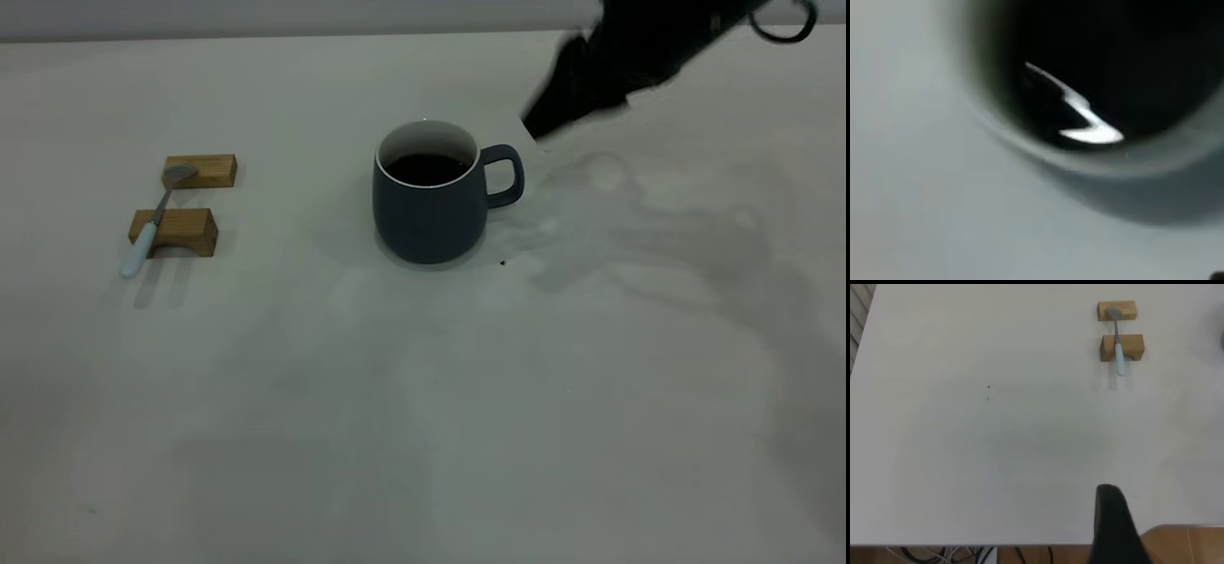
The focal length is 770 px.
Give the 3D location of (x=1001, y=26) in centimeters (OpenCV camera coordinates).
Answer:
(-1.3, -4.4, 29.7)

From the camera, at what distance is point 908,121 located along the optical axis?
303 millimetres

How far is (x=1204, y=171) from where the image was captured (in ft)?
0.86

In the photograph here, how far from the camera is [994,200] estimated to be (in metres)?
0.29

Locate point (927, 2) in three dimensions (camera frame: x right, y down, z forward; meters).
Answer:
(-0.044, -0.055, 0.310)

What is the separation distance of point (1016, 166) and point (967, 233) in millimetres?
30

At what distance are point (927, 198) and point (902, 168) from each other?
0.02 metres

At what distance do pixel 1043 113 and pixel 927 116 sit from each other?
0.156ft

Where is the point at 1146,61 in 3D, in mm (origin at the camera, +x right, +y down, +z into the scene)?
(39, -28, 275)

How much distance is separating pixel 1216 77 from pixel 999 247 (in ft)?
0.33

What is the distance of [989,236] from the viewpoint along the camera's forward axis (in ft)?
0.94

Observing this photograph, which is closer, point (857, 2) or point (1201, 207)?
point (1201, 207)

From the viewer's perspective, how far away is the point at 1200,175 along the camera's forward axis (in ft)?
0.86

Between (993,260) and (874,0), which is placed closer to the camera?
(993,260)

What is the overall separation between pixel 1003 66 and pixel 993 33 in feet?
0.05

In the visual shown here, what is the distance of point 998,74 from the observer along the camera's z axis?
293 mm

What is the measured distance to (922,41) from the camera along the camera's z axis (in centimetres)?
30.7

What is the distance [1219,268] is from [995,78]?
0.352ft

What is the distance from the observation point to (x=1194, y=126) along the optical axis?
26.5 cm

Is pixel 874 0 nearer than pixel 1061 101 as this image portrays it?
No

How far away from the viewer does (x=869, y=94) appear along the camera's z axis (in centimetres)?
31.1
